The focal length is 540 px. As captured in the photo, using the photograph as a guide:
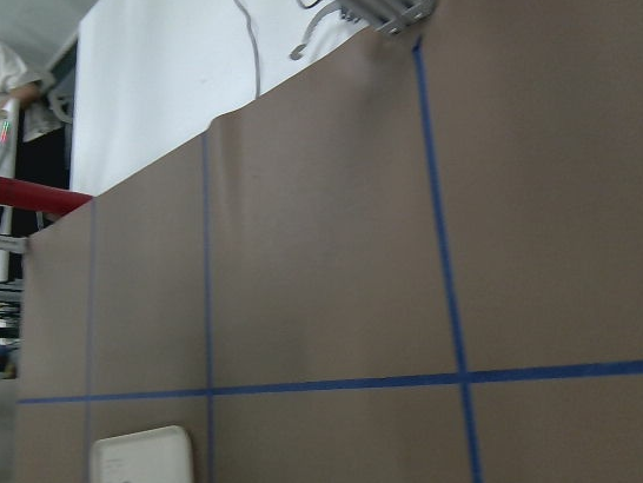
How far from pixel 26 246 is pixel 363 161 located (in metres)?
1.103

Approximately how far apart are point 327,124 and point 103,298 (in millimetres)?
614

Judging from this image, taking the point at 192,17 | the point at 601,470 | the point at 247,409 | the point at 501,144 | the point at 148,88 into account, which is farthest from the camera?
the point at 148,88

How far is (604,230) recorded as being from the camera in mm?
427

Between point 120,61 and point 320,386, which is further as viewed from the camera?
point 120,61

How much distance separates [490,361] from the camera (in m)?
0.475

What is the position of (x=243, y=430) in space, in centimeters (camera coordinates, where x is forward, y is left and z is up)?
(69.3, 10.0, -24.2)

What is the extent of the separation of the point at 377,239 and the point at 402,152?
0.315ft

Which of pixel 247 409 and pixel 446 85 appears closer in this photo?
pixel 446 85

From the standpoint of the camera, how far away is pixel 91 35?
153.6 cm

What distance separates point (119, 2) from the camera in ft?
4.681

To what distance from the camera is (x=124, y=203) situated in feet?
3.362

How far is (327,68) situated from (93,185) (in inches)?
36.39

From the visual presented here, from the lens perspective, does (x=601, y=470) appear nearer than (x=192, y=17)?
Yes

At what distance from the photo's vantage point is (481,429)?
47.2cm

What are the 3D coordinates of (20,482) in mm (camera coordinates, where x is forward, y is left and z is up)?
(1202, 673, -539)

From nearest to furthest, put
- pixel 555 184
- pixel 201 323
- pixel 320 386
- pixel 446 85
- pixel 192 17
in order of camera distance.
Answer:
pixel 555 184, pixel 446 85, pixel 320 386, pixel 201 323, pixel 192 17

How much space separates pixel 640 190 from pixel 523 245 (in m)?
0.098

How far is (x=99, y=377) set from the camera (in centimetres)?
99.8

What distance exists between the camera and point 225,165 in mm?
804

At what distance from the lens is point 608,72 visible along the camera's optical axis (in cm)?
44.2

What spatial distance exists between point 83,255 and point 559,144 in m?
0.967

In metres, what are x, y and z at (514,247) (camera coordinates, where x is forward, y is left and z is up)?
(0.476, -0.168, -0.006)
